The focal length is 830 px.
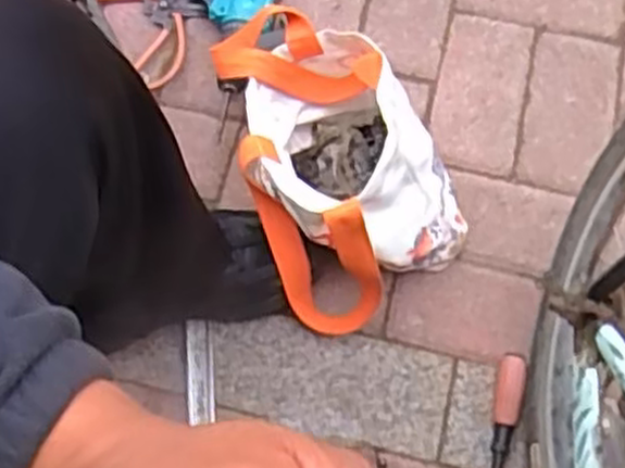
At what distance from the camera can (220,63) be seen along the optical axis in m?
0.791

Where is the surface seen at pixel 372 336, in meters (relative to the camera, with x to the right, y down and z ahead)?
(0.058, 0.098, 0.833)

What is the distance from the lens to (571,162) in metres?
0.884

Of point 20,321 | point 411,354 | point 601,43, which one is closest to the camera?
point 20,321

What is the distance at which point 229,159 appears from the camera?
88.7cm

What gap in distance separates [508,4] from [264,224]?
408 mm

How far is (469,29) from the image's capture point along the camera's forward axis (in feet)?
3.062

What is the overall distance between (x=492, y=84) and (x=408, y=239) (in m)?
0.250

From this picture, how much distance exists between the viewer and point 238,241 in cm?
78.9

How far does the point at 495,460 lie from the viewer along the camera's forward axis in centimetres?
80.1

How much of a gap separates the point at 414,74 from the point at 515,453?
1.337ft

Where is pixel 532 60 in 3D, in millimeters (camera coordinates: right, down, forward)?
(244, -196, 921)

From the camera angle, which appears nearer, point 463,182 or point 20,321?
point 20,321

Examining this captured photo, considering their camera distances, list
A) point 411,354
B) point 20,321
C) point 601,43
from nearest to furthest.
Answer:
point 20,321, point 411,354, point 601,43

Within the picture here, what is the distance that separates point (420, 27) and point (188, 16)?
0.871 feet

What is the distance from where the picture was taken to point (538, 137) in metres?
0.895

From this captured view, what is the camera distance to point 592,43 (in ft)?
3.043

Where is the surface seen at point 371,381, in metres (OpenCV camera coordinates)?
(0.056, 0.141, 0.828)

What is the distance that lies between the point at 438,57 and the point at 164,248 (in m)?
0.417

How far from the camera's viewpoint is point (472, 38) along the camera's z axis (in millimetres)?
930

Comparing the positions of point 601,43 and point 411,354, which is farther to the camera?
point 601,43

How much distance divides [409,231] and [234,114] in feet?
0.830
